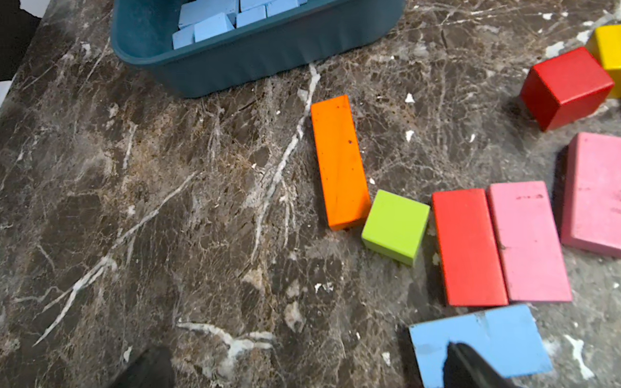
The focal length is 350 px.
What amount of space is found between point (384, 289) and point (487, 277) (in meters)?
0.057

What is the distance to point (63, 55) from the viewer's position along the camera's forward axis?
0.386 m

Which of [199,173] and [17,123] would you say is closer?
[199,173]

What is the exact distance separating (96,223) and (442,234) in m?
0.271

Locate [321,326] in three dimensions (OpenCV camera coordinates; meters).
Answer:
(0.006, 0.074, 0.223)

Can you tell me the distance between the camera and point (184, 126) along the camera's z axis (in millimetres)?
303

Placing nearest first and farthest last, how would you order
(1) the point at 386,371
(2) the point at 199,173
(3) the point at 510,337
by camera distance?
(3) the point at 510,337, (1) the point at 386,371, (2) the point at 199,173

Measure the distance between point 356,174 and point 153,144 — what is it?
0.614 feet

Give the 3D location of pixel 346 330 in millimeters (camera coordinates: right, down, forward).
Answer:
(21, 75, 219)

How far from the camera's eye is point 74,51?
0.382 metres

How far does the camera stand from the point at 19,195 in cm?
32.9

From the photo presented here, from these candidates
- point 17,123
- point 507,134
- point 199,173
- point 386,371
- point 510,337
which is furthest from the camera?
point 17,123

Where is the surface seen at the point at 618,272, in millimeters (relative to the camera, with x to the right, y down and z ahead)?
(161, 37, 193)

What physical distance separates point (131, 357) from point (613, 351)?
0.924 ft

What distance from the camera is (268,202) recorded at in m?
0.258

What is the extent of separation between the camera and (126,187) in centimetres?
29.8

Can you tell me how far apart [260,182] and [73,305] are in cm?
17.0

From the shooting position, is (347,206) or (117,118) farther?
(117,118)

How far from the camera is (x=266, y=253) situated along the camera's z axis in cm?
24.7

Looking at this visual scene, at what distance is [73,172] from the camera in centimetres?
32.0

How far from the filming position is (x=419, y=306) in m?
0.213

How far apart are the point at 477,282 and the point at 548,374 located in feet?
0.167

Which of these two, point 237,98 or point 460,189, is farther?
point 237,98
